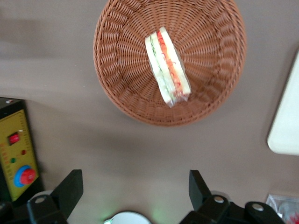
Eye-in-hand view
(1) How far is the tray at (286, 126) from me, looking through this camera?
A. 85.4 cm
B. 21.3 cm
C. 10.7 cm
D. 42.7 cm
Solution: D.
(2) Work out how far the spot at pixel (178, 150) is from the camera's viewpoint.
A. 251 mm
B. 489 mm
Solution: B.
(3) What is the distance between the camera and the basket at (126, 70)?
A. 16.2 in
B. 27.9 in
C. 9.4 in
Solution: A.
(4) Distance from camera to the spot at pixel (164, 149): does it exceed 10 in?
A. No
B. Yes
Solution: B.
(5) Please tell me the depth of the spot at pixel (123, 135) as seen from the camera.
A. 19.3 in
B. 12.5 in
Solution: A.
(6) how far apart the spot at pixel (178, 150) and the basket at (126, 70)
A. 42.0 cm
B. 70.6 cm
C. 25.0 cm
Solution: C.
